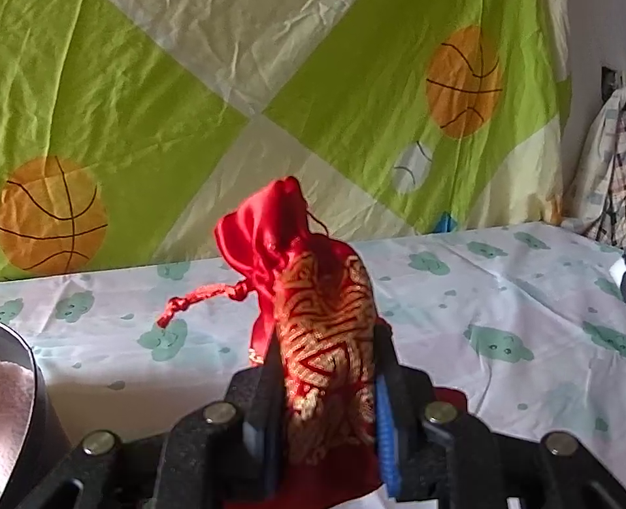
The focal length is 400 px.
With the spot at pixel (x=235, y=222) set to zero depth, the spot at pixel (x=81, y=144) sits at 218 mm.
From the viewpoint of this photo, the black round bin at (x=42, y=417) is 144 mm away.
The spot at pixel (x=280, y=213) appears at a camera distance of 134 mm.
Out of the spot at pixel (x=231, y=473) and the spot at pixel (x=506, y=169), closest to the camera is the spot at pixel (x=231, y=473).
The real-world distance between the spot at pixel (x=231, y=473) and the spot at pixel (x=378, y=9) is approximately 485 mm.
